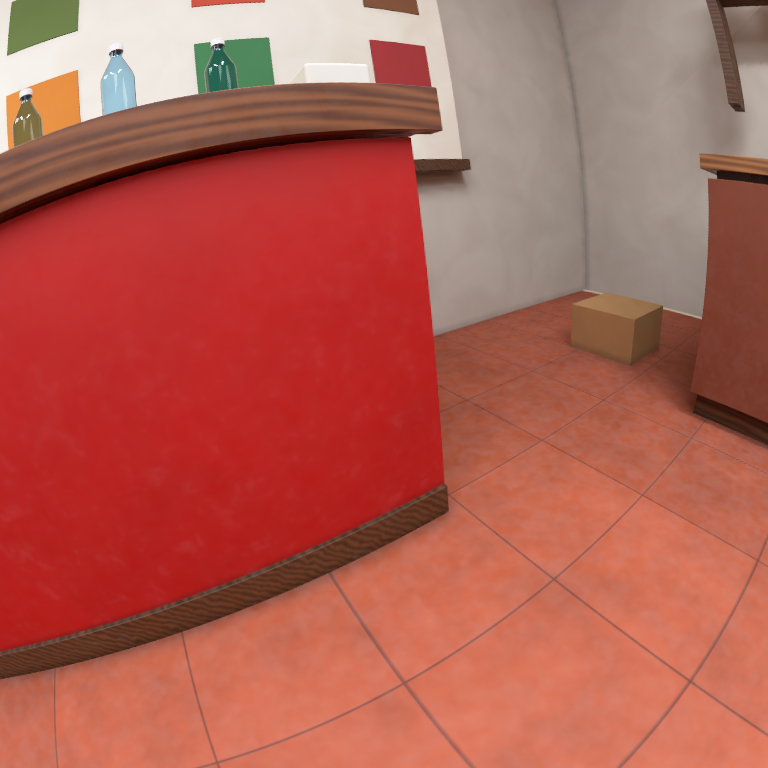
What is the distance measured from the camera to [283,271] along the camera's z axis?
60.1 cm

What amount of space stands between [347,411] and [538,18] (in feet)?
10.126

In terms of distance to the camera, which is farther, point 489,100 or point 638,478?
point 489,100

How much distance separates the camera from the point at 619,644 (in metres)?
0.545

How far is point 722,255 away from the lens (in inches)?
33.77

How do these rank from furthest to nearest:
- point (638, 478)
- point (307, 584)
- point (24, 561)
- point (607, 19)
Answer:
point (607, 19), point (638, 478), point (307, 584), point (24, 561)

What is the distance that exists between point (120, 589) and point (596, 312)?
197.3 centimetres

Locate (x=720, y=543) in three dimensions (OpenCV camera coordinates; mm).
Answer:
(810, 384, 661)

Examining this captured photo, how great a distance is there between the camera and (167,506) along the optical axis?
614 mm

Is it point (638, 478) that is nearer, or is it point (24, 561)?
point (24, 561)

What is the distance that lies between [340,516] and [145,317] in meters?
0.554

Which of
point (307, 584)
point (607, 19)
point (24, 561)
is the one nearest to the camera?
point (24, 561)

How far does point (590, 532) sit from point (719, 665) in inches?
18.01

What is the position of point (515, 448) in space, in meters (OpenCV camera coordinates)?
(0.407, 0.200, 1.177)

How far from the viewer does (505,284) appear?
2371mm

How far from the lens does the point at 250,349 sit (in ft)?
2.014

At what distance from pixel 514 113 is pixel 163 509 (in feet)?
8.705

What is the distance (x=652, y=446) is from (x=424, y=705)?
100.1 cm

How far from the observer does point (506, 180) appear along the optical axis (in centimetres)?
212.6

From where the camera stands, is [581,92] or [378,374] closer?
[378,374]

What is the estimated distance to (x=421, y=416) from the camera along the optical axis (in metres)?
0.841

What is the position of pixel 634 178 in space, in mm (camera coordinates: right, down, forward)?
(1711, -1404, 2090)

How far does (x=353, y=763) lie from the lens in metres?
0.435
